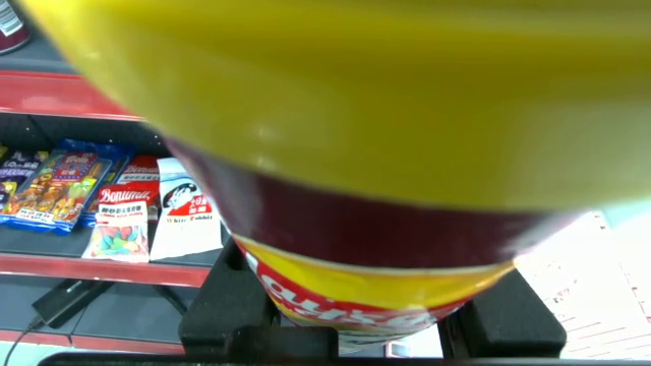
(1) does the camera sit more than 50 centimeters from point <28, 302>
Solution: yes
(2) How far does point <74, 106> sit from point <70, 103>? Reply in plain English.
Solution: Around 0.4 centimeters, point to point.
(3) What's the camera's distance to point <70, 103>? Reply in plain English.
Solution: I'd estimate 32.7 centimeters.
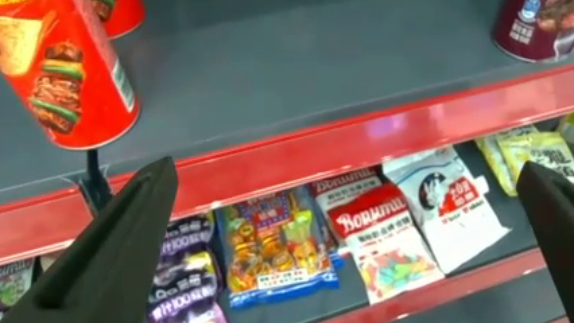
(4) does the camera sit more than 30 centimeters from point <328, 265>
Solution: yes
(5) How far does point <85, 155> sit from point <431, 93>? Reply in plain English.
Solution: Around 25.1 centimeters, point to point.
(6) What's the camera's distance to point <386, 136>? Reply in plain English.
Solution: I'd estimate 32.8 centimeters.
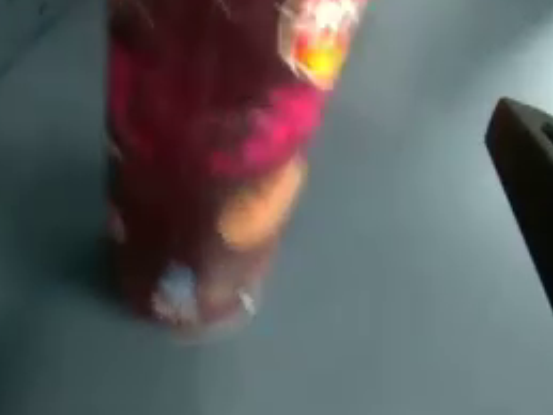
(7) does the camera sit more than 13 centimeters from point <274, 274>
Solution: yes
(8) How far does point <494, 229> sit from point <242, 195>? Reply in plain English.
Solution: Around 17.0 centimeters, point to point.
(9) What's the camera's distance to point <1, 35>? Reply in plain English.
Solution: I'd estimate 32.4 centimeters.
